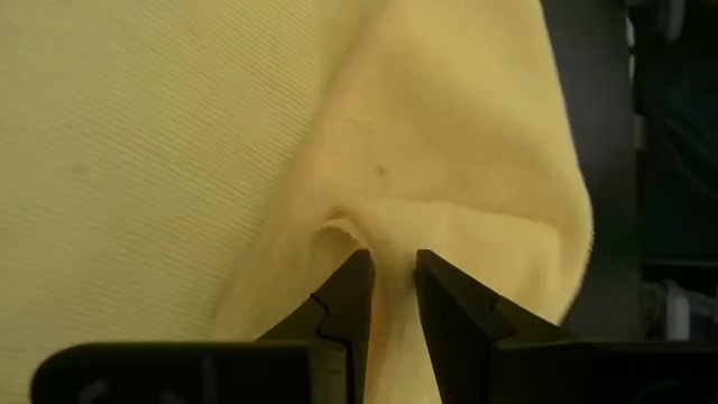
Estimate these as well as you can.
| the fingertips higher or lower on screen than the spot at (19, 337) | higher |
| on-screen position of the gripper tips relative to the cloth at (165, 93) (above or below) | below |
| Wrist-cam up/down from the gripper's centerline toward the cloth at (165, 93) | up |
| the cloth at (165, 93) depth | 11.0 centimetres |
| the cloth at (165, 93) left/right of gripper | left |
